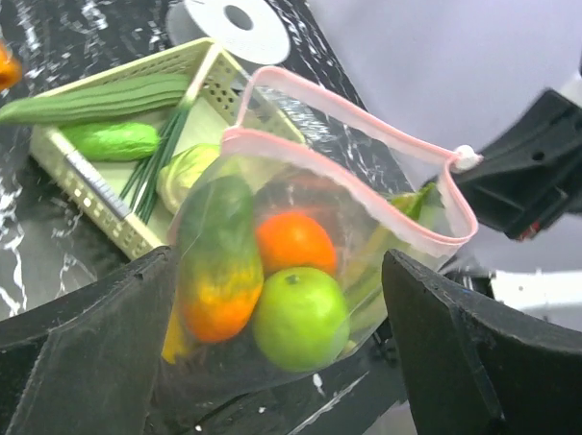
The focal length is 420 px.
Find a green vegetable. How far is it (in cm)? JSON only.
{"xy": [145, 93], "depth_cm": 49.1}
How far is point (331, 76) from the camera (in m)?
0.90
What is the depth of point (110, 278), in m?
0.11
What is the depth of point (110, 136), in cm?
46.1
